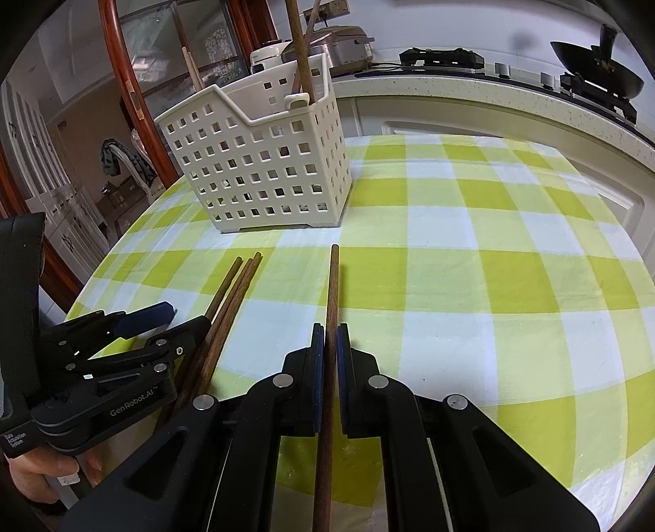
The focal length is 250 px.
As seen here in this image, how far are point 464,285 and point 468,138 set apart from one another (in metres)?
0.310

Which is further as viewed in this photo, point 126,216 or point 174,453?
point 126,216

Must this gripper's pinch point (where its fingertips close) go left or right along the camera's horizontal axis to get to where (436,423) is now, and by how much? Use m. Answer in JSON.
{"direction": "right", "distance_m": 0.033}

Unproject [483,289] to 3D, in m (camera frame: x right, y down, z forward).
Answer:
(0.102, 0.012, 0.145)

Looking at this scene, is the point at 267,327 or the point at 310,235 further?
the point at 310,235

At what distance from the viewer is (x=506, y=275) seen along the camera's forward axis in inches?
5.76

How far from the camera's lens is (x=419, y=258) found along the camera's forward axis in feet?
0.579

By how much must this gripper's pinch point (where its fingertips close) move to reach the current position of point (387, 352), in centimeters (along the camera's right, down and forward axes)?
(3.1, 1.0, 0.5)

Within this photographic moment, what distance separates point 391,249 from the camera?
18.9cm

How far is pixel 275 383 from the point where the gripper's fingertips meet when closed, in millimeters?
55

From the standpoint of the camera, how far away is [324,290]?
17.6cm

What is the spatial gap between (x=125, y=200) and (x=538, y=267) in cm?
557.6

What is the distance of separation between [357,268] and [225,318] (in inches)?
4.12

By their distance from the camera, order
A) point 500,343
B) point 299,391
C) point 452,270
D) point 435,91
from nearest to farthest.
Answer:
point 299,391, point 500,343, point 452,270, point 435,91

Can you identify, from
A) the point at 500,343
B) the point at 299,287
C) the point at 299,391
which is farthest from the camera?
the point at 299,287

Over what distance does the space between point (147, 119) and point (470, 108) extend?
1199 millimetres

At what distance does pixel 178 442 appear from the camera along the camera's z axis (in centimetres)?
4.9

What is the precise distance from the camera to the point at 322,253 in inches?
7.96

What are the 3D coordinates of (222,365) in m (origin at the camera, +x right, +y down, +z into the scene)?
(-0.071, 0.063, 0.150)

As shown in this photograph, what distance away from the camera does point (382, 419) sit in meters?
0.067

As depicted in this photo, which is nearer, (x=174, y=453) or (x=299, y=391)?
(x=174, y=453)

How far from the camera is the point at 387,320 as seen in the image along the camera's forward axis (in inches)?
5.85

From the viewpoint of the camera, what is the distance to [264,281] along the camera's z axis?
0.195 meters

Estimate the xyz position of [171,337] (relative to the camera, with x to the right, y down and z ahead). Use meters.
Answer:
(-0.098, 0.042, 0.132)

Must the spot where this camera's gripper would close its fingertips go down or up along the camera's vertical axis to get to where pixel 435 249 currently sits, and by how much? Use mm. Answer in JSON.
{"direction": "up", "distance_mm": 53}

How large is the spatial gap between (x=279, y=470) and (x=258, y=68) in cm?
123.8

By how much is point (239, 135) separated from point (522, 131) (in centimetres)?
45.0
